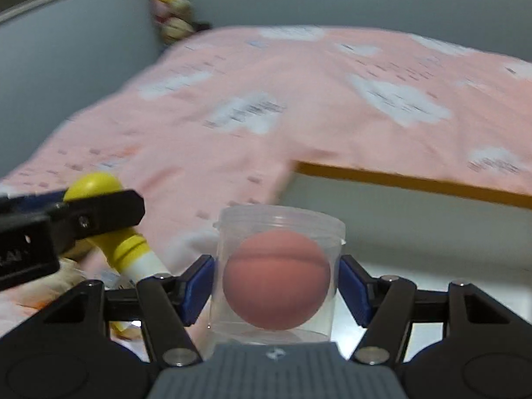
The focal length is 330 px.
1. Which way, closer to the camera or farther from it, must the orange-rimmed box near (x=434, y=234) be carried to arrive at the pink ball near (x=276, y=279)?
closer
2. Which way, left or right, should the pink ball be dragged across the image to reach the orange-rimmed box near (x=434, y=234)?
right
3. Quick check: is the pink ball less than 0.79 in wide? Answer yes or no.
no
